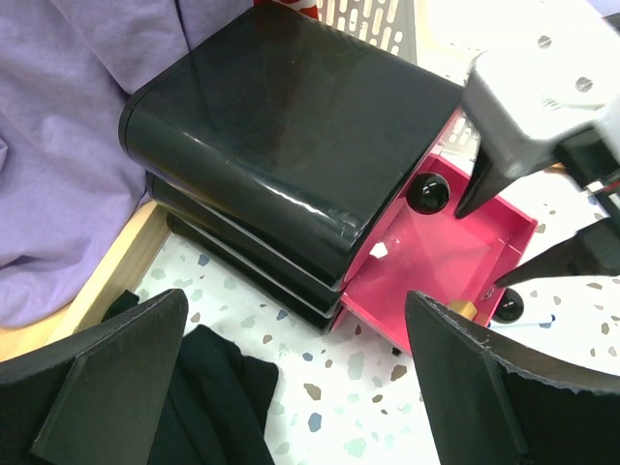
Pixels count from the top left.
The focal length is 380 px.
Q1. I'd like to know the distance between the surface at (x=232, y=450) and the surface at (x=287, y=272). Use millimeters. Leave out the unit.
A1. 133

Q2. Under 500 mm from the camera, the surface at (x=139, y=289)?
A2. Yep

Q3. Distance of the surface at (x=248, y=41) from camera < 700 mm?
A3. Yep

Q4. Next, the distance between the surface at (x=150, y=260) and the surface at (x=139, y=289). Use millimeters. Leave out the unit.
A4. 31

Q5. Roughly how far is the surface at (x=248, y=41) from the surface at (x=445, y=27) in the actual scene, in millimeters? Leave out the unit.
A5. 357

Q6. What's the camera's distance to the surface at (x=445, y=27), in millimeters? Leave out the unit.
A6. 524

